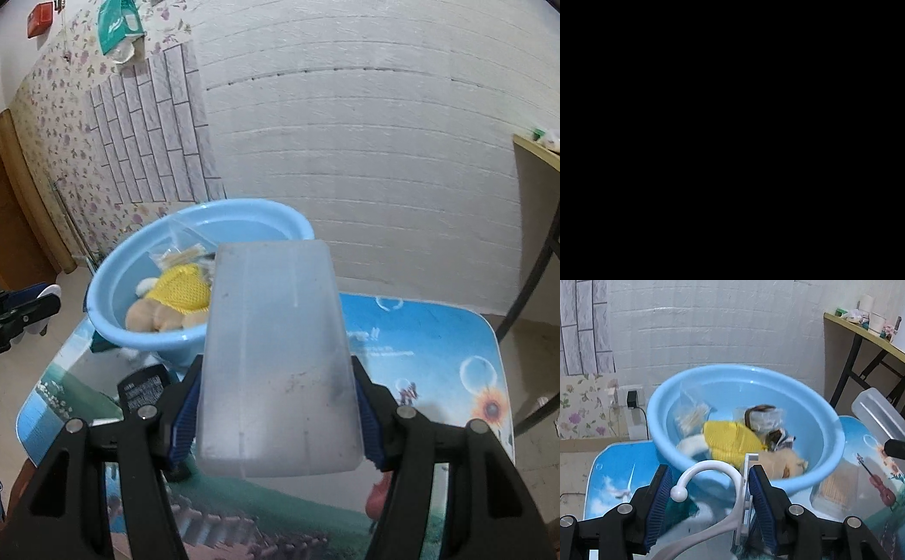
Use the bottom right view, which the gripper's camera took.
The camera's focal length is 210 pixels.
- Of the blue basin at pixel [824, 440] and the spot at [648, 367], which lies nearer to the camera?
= blue basin at pixel [824, 440]
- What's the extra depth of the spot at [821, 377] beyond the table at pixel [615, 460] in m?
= 0.741
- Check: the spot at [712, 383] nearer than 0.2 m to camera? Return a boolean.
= False
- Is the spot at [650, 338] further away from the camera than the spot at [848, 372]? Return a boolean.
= False
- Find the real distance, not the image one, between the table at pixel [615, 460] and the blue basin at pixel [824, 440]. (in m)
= 0.305
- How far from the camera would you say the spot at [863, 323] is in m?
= 0.670
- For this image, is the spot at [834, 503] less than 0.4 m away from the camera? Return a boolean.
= True
